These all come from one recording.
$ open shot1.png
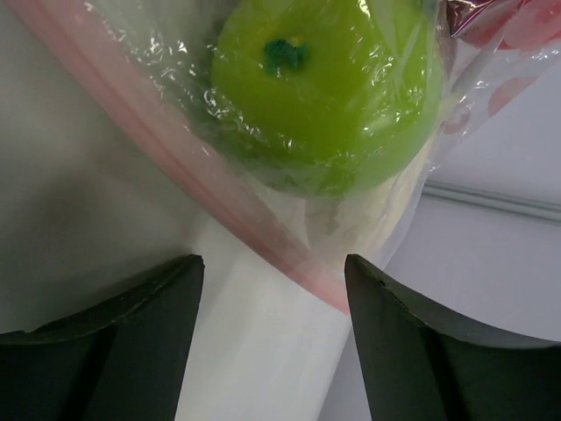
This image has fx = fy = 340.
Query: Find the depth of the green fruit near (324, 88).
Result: About 9.7 centimeters.
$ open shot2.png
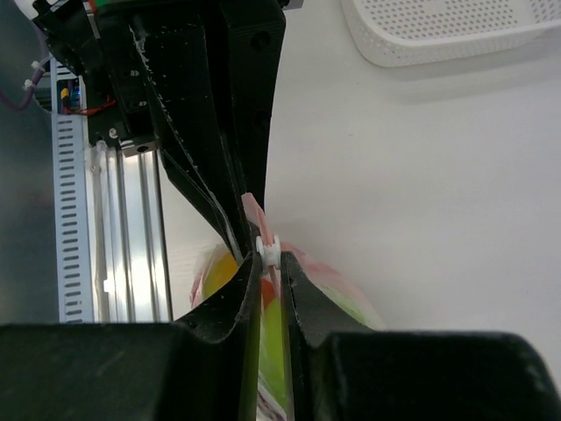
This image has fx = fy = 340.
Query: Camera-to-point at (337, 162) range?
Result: About 48.5 centimeters.
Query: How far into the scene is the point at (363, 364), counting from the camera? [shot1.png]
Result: About 11.4 centimeters.
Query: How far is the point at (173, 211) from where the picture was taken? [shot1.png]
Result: About 12.8 centimeters.
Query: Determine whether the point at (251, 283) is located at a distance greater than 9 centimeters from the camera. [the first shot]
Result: Yes.
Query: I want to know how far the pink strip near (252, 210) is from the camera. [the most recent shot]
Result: About 15.8 centimeters.
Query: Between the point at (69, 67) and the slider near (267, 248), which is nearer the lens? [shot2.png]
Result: The slider near (267, 248).
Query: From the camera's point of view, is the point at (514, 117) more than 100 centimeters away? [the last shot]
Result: No.
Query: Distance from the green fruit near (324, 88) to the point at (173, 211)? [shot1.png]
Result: About 7.0 centimeters.
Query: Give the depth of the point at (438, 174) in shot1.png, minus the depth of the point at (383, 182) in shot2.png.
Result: 26.8 centimeters.
